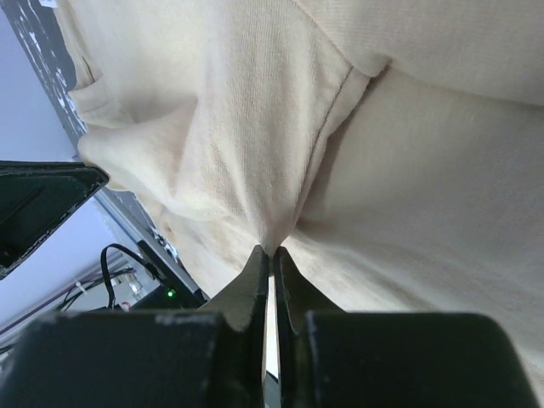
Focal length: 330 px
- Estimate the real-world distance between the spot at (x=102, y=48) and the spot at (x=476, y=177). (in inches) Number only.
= 8.3
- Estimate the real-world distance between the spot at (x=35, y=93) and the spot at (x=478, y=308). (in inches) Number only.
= 21.5
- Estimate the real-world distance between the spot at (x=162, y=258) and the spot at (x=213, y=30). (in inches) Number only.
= 15.3
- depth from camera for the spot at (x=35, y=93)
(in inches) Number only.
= 17.4
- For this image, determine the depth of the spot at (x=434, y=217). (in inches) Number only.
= 3.8
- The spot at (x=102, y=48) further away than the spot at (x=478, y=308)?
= Yes.
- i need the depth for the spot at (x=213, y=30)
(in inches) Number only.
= 4.1
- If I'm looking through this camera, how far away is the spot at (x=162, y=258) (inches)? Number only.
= 17.6
